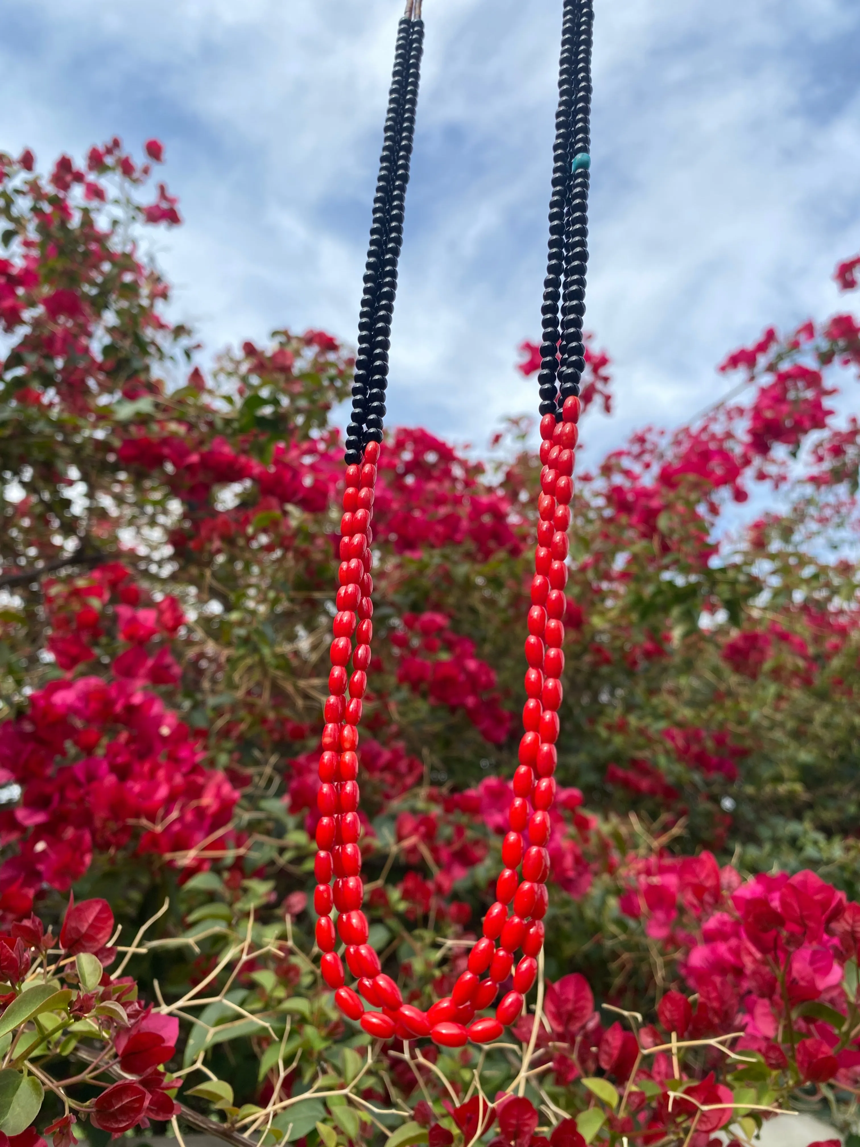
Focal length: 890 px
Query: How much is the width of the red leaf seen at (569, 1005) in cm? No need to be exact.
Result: 2 cm
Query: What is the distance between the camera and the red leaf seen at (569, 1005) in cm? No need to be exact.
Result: 40 cm
